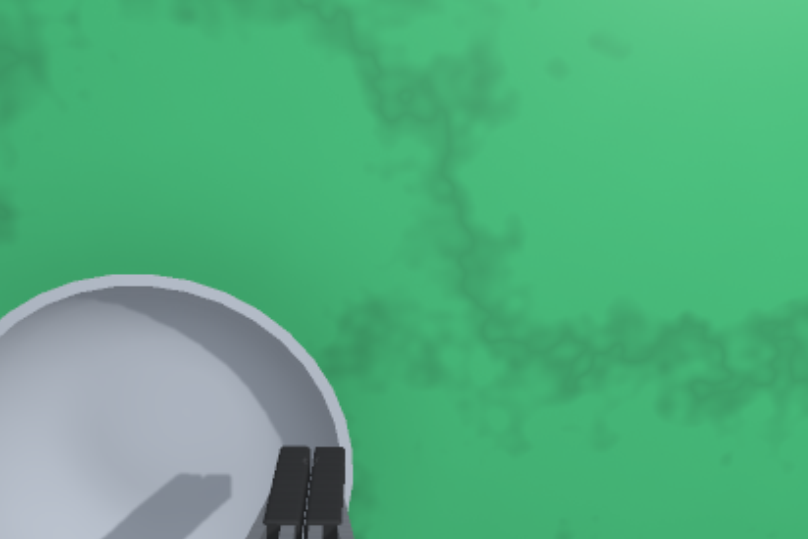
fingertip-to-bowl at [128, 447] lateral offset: left 5.7 cm
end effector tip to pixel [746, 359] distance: 13.4 cm
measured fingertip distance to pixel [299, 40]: 10.6 cm
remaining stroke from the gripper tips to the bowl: 4.1 cm
